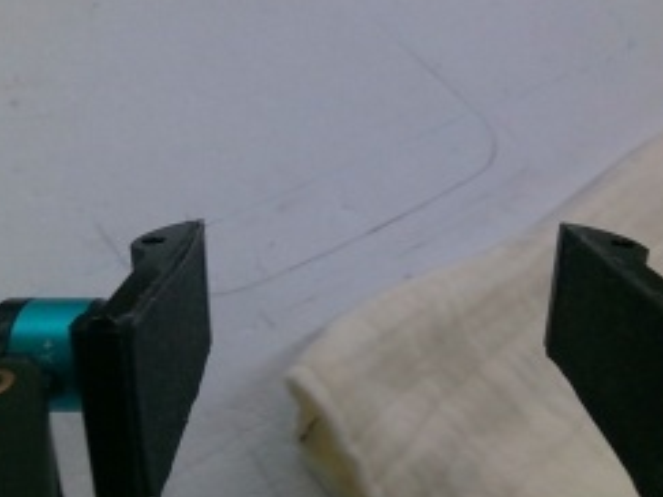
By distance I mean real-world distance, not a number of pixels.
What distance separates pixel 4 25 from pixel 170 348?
0.182m

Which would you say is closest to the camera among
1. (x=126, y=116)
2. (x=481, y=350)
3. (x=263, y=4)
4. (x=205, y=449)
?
(x=205, y=449)

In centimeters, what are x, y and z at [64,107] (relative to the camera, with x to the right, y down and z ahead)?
(-8.6, -4.5, 18.8)

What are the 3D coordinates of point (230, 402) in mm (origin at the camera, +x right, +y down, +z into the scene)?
(-24, 36, 140)

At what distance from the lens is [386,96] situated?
0.224 meters

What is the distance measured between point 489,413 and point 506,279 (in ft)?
0.136

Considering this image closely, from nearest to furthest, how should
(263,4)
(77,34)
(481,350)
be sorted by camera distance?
(481,350), (77,34), (263,4)

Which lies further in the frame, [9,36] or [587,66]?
[587,66]

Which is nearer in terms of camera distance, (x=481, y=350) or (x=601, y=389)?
(x=601, y=389)

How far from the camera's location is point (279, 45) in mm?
231

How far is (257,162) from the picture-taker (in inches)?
7.45

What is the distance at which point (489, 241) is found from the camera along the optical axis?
18.8 cm

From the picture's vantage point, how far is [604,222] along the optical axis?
203 millimetres

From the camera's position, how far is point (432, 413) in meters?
0.141

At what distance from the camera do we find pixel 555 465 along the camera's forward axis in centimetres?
14.6

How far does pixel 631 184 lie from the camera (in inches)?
8.59

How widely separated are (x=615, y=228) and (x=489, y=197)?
0.147ft

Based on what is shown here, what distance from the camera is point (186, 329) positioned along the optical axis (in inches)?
3.52

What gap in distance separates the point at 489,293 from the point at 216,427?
0.270 ft

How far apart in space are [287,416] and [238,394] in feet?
0.042

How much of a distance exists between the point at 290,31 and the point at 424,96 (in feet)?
0.201

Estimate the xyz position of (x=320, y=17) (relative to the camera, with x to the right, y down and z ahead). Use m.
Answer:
(-0.005, -0.098, 0.249)

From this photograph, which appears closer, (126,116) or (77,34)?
(126,116)
